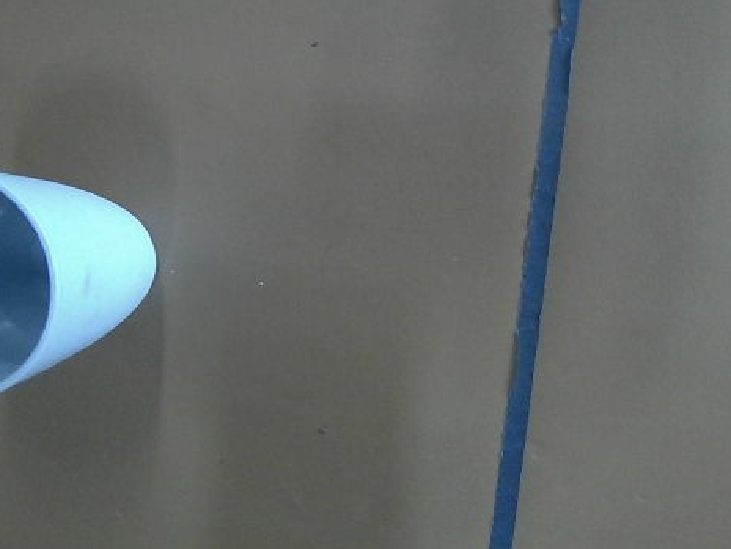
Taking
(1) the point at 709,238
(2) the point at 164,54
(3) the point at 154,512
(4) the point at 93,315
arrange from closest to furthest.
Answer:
(4) the point at 93,315
(1) the point at 709,238
(2) the point at 164,54
(3) the point at 154,512

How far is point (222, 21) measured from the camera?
1.068 feet

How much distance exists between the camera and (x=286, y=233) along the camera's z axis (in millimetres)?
331

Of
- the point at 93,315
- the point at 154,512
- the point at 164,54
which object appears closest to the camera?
the point at 93,315

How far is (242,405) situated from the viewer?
0.342 metres

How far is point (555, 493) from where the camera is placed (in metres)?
0.327

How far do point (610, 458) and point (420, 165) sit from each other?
153mm

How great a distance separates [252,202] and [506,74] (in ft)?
0.416

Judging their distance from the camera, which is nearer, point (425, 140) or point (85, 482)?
point (425, 140)

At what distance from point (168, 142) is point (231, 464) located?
0.502 feet

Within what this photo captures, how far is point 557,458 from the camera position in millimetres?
325

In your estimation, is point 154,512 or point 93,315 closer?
point 93,315

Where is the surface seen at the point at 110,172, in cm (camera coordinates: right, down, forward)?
(-11.9, -4.8, 34.0)

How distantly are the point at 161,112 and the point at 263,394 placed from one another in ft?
0.455

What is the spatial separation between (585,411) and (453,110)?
0.144 m

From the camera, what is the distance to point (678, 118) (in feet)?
0.995

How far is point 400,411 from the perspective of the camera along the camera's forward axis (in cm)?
33.2

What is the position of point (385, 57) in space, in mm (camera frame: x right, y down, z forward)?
(9, -96, 317)

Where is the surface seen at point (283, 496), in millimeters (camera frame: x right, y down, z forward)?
(-38, 103, 343)

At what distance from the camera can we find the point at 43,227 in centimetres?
23.8

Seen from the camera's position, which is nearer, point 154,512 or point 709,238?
point 709,238

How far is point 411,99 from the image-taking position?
0.317 m

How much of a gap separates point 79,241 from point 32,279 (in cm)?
8.4
